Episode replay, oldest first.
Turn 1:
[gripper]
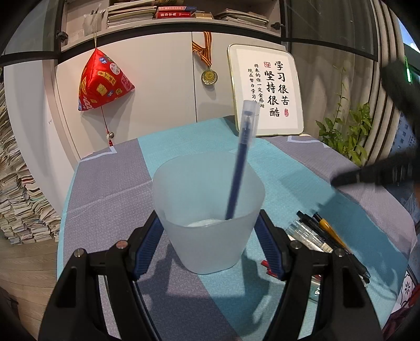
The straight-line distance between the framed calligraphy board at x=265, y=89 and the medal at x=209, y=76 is 0.307 meters.
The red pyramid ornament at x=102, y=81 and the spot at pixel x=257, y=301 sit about 0.519 meters from each other.
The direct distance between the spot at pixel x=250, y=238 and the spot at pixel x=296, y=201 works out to 0.093 meters.
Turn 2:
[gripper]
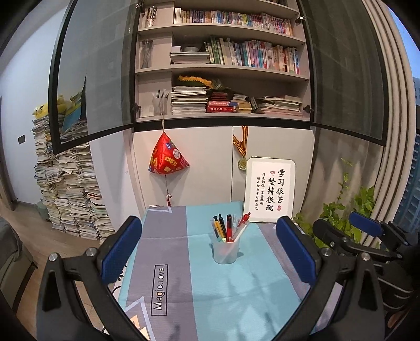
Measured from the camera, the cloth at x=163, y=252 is 0.434 meters away.
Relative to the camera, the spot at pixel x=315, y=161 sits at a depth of 0.931 meters.
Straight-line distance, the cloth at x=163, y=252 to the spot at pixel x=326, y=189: 0.977 meters.
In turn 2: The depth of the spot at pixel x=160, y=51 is 0.676 meters.
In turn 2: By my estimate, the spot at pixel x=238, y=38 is 0.727 meters from the camera.
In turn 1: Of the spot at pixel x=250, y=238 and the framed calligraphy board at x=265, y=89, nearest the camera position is the spot at pixel x=250, y=238.
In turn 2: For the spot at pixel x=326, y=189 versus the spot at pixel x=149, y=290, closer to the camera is the spot at pixel x=149, y=290.
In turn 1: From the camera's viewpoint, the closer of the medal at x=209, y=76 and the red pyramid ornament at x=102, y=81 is the red pyramid ornament.
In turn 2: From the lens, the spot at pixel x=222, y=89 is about 0.857 meters away.
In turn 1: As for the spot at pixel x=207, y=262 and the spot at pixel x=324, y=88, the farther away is the spot at pixel x=324, y=88.
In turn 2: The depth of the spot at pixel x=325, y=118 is 0.710 meters.
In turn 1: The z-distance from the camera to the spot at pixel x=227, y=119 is 0.446 meters.
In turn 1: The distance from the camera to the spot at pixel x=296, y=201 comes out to 0.206 meters.
